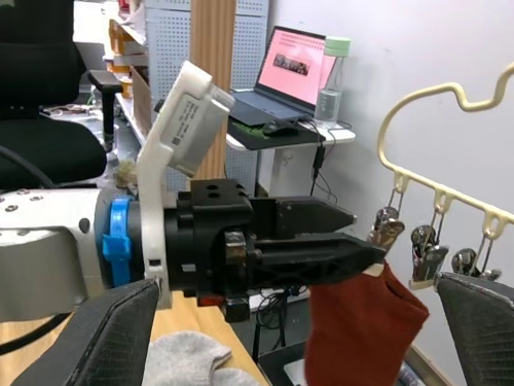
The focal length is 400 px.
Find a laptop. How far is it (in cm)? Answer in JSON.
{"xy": [295, 69], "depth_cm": 135.9}
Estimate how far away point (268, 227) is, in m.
0.25
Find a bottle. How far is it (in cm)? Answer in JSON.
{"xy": [336, 50], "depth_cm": 120.2}
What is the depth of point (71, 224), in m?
0.18
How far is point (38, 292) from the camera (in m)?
0.19
